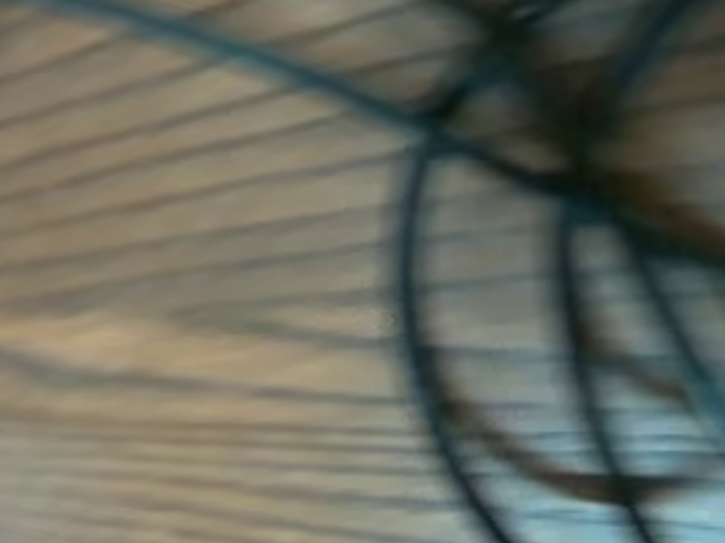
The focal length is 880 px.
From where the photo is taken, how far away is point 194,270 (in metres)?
0.163

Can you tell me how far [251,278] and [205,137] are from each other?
0.085 feet

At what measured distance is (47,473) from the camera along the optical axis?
19.6 centimetres

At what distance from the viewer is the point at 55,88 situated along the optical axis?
0.160 metres

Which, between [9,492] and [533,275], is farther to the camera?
[9,492]

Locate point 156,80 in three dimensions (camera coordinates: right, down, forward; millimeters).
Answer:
(-35, -32, 152)

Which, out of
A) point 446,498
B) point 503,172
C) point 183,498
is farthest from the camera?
point 183,498

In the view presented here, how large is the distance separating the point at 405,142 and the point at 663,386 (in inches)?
2.21

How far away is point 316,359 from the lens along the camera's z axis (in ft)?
0.523

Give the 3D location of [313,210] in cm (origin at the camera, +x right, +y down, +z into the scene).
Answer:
(-0.8, -1.0, 14.9)

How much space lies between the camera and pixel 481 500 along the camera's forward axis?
15.7 cm

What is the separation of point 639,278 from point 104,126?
96mm

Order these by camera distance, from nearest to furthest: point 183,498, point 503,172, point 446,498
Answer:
point 503,172
point 446,498
point 183,498

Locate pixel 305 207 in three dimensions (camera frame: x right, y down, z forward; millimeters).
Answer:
(-9, -11, 150)

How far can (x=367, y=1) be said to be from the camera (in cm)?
13.4

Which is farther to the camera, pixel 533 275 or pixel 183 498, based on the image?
pixel 183 498

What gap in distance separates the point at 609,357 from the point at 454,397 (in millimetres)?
28

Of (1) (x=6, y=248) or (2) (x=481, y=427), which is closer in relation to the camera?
(2) (x=481, y=427)

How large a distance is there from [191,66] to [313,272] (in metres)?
0.040

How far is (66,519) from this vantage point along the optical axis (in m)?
0.199

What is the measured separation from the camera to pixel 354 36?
5.38 inches

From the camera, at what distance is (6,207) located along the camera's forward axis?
174 mm

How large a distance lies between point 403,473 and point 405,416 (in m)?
0.012
